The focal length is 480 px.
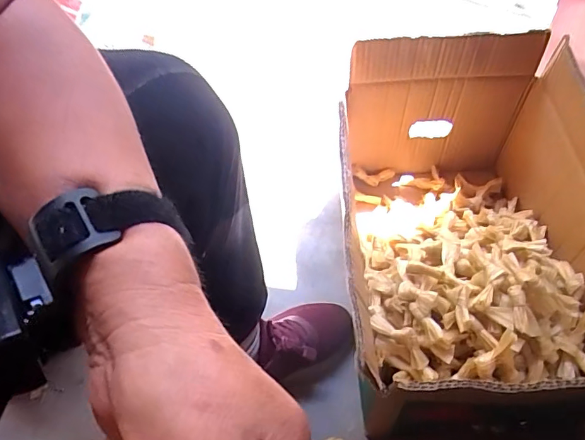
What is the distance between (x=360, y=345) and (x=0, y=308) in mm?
270

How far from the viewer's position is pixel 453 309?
1.662ft

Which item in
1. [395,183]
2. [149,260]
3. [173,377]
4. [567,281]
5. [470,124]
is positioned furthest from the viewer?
[395,183]

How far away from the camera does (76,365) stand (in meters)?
0.695

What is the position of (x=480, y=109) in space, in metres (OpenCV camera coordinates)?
(0.285, -0.167, 0.722)

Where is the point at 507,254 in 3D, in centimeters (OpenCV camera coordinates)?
(24.0, 3.8, 52.1)

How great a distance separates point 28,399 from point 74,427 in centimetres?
7.3

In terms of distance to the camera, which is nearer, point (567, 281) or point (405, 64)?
point (567, 281)

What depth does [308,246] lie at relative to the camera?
797mm

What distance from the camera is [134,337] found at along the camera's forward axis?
0.176 m

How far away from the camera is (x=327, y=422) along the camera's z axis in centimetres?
62.6

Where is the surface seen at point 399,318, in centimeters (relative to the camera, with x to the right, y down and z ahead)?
(12.1, 11.1, 52.6)

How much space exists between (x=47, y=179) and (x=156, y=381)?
111 mm

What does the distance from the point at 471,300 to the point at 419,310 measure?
0.185ft

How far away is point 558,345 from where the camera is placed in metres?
0.513

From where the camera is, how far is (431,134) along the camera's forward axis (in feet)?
2.530

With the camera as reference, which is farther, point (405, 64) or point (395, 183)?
point (395, 183)

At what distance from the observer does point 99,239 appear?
201mm

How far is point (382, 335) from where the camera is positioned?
51.3cm

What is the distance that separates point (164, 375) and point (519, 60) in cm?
65.9

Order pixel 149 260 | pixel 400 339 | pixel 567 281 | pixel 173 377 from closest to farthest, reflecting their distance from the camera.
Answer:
1. pixel 173 377
2. pixel 149 260
3. pixel 400 339
4. pixel 567 281

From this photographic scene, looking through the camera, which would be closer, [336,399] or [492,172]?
[336,399]

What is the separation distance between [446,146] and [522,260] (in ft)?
0.985
